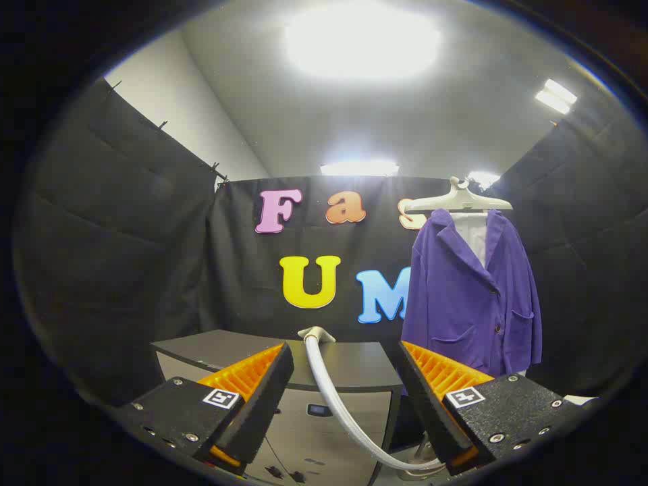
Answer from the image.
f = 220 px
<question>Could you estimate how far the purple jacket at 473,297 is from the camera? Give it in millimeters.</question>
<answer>451</answer>
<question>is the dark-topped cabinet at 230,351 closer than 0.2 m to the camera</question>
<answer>No.</answer>
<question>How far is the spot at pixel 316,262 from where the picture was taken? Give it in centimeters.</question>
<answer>113.3</answer>
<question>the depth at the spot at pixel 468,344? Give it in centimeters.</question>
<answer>40.5</answer>
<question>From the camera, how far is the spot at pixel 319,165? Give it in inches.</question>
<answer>116.5</answer>
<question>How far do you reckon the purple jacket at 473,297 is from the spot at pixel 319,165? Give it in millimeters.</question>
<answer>2918</answer>
